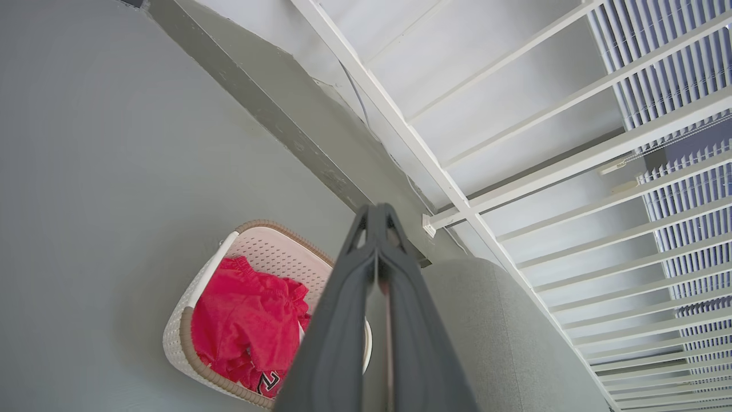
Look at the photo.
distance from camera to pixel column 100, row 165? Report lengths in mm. That's 407 millimetres.
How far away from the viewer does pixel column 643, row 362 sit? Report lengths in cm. It's about 126.8 centimetres away.
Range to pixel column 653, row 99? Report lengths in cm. Roughly 68.7 centimetres from the viewpoint.
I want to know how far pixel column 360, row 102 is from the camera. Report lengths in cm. Pixel column 360, row 102 sits about 98.1 centimetres away.
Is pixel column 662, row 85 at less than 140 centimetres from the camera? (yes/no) yes
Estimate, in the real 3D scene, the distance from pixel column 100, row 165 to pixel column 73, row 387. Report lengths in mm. Straight line: 297 millimetres.
